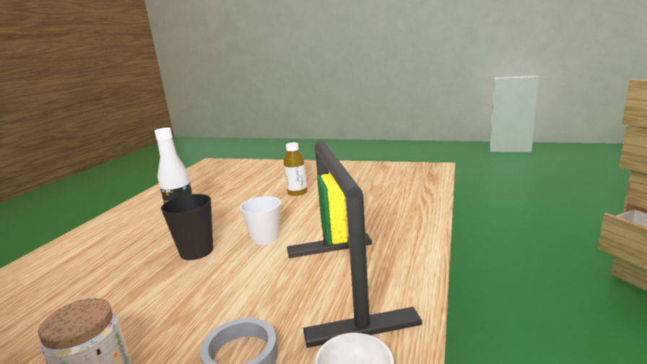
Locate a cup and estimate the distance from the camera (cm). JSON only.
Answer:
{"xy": [190, 224], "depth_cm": 73.5}

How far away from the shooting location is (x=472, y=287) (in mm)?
1668

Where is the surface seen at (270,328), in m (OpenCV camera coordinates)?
(-0.071, 0.195, 0.537)

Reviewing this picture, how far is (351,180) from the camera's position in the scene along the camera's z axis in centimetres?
50.1

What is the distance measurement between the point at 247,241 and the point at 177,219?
0.154 metres

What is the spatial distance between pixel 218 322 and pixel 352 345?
210mm

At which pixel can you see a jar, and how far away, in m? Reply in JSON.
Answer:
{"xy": [83, 335], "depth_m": 0.441}

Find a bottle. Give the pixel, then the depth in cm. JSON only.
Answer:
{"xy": [294, 170], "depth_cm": 100.8}

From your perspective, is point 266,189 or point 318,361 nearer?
point 318,361

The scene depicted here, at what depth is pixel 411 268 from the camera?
684 millimetres

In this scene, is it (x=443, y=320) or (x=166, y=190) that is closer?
(x=443, y=320)

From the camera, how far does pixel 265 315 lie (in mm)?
598

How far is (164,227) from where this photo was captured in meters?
0.916

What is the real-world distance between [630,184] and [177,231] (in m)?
1.624

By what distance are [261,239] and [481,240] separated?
152.9 cm

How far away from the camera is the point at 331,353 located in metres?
0.496

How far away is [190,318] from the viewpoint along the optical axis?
1.989ft

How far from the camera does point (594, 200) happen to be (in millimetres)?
2333

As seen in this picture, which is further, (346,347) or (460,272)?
(460,272)

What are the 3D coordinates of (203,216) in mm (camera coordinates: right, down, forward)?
(-222, 64, 748)
